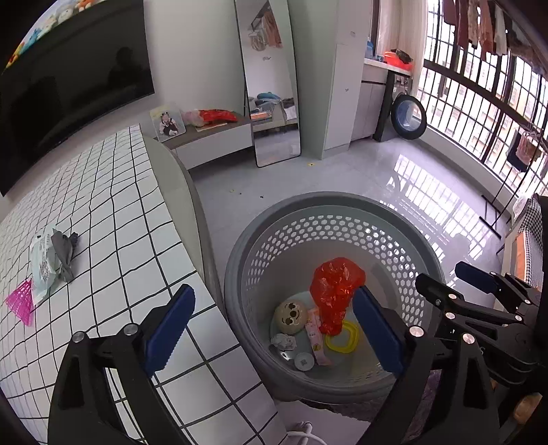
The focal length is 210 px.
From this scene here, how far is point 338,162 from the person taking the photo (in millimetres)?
1629

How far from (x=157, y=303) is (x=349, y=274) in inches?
11.15

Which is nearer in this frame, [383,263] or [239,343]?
[239,343]

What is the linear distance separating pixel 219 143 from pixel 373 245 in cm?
122.3

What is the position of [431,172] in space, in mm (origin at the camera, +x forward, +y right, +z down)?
(1691, 1646, -598)

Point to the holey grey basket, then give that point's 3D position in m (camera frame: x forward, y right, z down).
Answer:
[329, 205], at (0.292, 0.079, -0.034)

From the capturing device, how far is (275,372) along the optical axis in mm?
143

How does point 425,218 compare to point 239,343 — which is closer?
point 239,343

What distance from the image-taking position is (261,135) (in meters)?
1.422

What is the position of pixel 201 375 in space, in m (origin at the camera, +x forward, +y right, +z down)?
(0.121, -0.054, 0.108)

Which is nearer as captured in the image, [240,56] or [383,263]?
[383,263]

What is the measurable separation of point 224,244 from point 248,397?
0.998 meters

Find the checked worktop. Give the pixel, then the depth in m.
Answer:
[112,212], 0.231 m

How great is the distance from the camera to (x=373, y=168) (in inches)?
63.19

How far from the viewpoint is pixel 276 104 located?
1.337 meters

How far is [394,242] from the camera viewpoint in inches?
10.77

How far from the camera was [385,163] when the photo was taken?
5.517 ft

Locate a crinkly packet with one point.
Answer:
(42, 265)

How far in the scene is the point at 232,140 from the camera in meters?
1.287

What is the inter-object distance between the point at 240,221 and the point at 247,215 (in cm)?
6.5
